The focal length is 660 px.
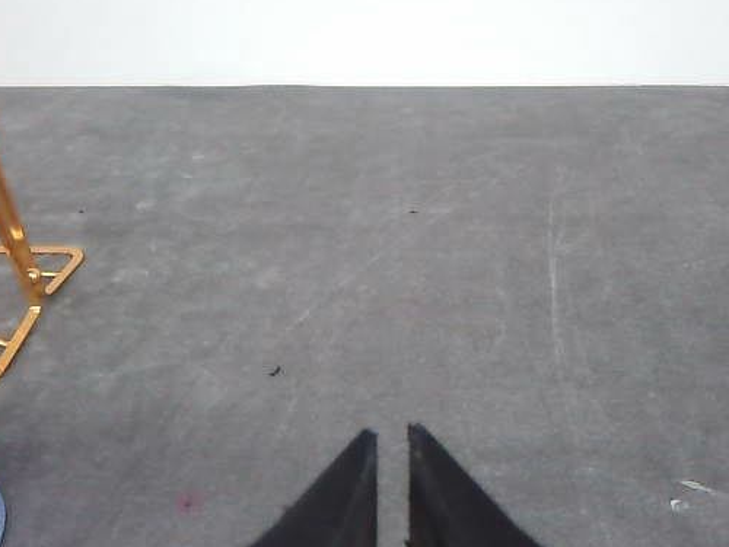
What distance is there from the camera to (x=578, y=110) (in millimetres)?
619

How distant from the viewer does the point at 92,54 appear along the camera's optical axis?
0.685 meters

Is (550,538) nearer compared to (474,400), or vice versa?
(550,538)

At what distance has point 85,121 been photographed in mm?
603

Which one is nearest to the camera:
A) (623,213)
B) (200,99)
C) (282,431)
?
(282,431)

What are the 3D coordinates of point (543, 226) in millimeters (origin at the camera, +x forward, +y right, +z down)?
(427, 116, -30)

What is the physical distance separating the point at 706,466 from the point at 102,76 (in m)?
0.656

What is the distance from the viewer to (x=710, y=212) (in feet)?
1.446

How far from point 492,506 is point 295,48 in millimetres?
643

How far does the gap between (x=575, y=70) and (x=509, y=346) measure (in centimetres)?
45.1

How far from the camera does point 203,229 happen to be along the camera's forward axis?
16.92 inches

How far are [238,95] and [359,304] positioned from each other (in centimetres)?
38.3

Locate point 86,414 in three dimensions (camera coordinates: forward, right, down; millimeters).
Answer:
(289, -119, 61)

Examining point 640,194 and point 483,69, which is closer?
point 640,194

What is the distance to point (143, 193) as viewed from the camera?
0.478 m

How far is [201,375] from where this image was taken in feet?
1.016

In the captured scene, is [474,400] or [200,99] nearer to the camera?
[474,400]

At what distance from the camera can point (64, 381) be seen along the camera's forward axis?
30.8 cm

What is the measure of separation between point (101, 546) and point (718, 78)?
69.7 cm

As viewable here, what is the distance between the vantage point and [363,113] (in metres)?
0.620

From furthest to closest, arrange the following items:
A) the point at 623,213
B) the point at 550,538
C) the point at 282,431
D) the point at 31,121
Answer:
the point at 31,121 → the point at 623,213 → the point at 282,431 → the point at 550,538

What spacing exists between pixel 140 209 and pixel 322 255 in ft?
0.464

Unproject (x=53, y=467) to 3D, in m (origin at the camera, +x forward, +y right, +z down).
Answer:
(0.265, -0.123, 0.077)
